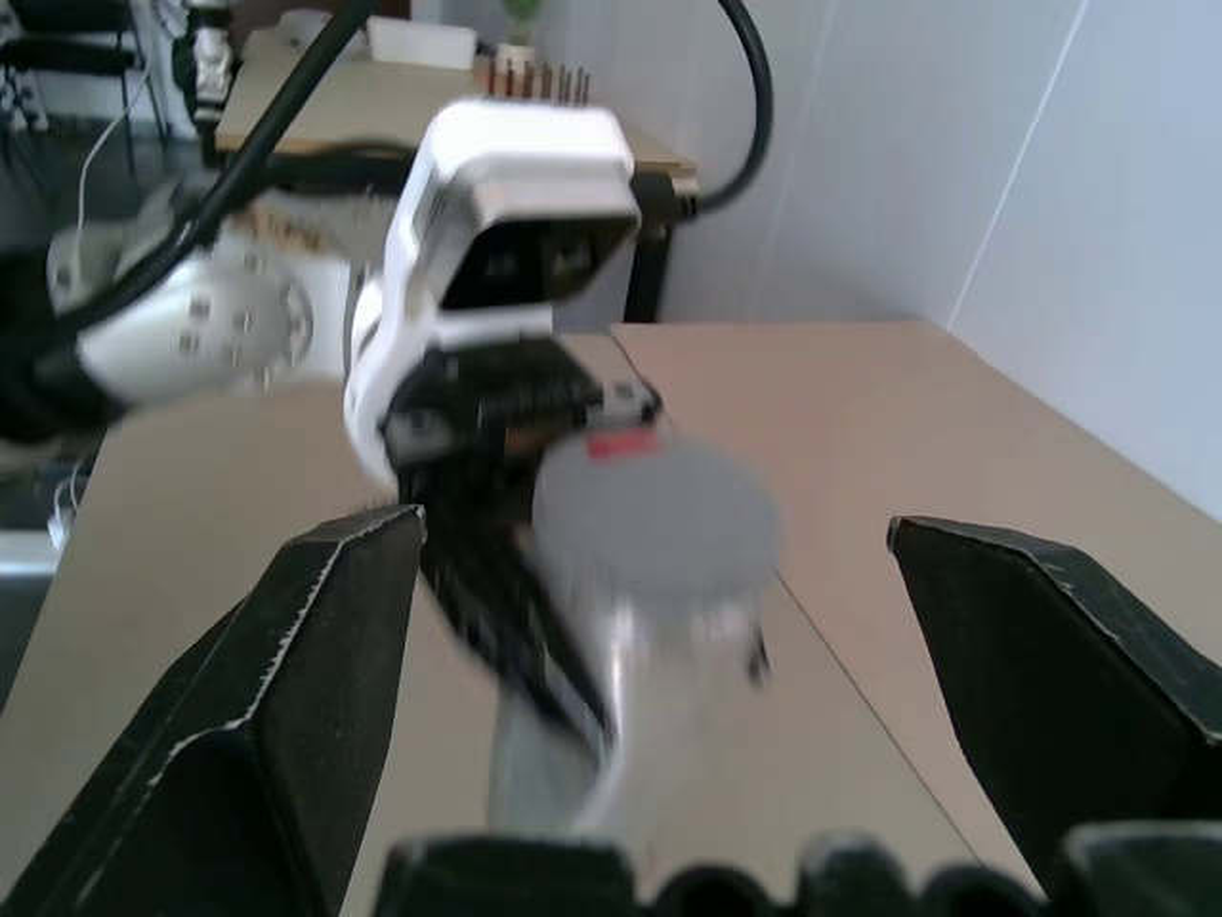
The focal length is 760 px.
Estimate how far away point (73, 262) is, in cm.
23.6
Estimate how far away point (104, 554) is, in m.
0.385
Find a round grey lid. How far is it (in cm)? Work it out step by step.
Position in the image: (646, 507)
Endpoints: (535, 492), (780, 533)
Size in pixels = sqrt((780 - 535)**2 + (533 - 492)**2) = 248 px
Physical size ~ 4.5 cm
Distance from the camera = focal length * physical size / size in pixels = 760 * 4.5 / 248 = 13.8 cm
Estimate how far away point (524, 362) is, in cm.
17.7
